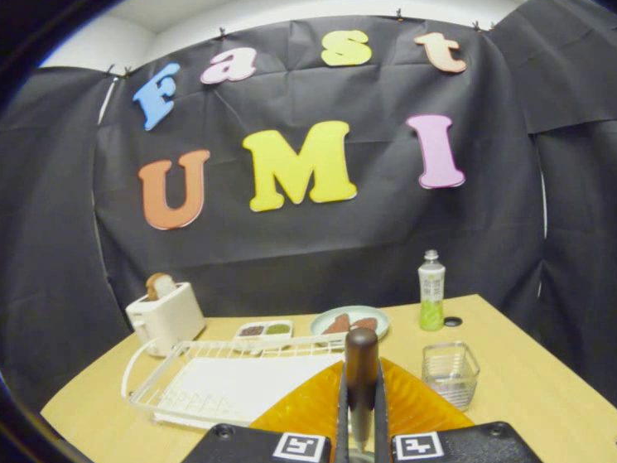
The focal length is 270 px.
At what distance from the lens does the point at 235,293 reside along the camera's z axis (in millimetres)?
884

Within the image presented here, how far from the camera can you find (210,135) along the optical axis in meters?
0.84

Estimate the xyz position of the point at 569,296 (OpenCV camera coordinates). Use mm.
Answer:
(875, 231, 550)

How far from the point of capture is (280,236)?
856 millimetres

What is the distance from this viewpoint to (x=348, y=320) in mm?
642

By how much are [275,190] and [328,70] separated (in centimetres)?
53.4

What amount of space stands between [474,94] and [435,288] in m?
0.84

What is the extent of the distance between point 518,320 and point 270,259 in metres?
0.98

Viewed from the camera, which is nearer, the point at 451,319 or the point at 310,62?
the point at 451,319

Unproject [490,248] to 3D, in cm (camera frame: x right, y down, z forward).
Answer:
(62.6, 5.7, 76.9)

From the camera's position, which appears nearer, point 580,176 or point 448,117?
point 580,176

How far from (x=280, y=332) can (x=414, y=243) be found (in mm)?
522

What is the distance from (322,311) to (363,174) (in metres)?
0.53

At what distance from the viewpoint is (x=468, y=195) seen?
0.78 metres

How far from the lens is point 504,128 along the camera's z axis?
0.72 meters

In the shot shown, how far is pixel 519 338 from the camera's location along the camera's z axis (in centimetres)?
38.2

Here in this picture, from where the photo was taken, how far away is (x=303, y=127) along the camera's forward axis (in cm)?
81.7

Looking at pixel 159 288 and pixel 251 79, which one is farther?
pixel 251 79

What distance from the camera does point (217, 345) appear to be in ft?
1.60

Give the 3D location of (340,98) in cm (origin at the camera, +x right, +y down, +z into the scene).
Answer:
(8.2, -51.9, 79.7)
